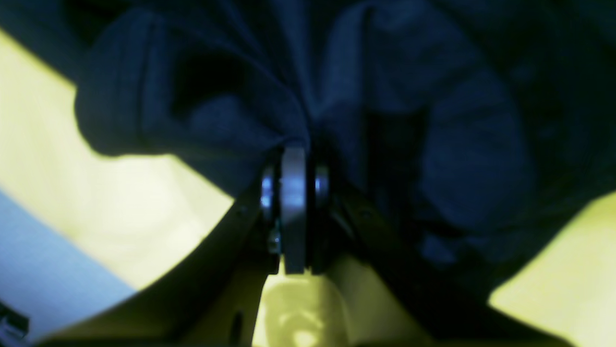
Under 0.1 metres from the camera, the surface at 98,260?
no

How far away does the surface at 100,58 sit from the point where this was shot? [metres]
0.130 metres

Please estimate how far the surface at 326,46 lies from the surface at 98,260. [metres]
0.194 metres

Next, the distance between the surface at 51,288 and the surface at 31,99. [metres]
0.137 metres

